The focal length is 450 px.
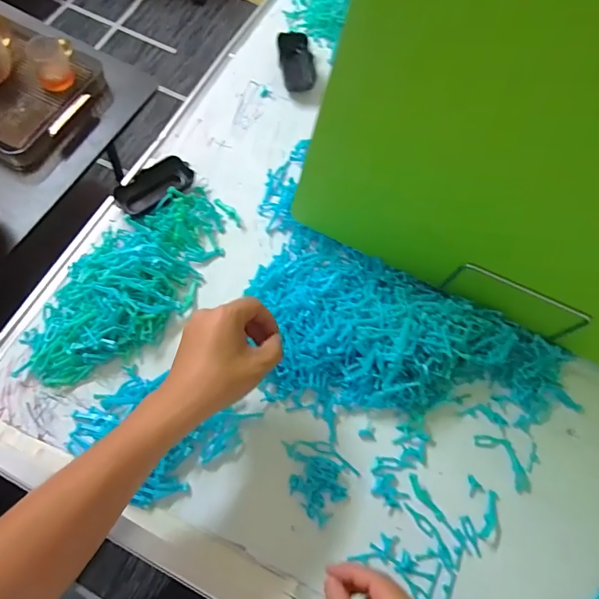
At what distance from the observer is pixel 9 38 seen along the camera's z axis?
0.75 m

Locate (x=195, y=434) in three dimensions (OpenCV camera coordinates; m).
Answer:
(-0.113, 0.146, 0.468)

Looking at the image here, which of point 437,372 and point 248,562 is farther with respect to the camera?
point 437,372

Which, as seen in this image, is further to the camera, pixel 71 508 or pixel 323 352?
pixel 323 352

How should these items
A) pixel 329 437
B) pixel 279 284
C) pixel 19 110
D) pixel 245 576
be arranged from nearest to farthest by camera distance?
1. pixel 245 576
2. pixel 329 437
3. pixel 279 284
4. pixel 19 110

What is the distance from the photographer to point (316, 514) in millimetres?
468

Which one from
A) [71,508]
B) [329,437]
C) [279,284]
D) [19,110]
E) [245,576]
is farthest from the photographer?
[19,110]

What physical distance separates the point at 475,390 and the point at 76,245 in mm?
526

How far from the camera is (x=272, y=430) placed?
19.55 inches

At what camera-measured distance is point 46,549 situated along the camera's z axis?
0.989 feet

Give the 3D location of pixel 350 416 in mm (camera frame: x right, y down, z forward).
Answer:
(57, 136, 526)

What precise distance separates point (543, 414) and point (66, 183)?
0.78 metres

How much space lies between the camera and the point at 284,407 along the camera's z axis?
1.678 feet

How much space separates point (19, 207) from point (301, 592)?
0.68m

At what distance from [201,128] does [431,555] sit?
0.62 meters

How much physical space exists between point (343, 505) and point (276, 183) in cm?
41.8

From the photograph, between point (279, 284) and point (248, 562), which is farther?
point (279, 284)

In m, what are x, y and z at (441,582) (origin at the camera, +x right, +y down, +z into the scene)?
(0.142, 0.290, 0.469)

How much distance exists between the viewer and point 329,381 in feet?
1.72

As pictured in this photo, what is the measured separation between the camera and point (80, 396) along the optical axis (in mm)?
477

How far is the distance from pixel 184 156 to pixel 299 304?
0.931ft

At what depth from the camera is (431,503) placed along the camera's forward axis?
1.604ft

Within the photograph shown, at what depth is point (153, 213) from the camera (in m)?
0.57
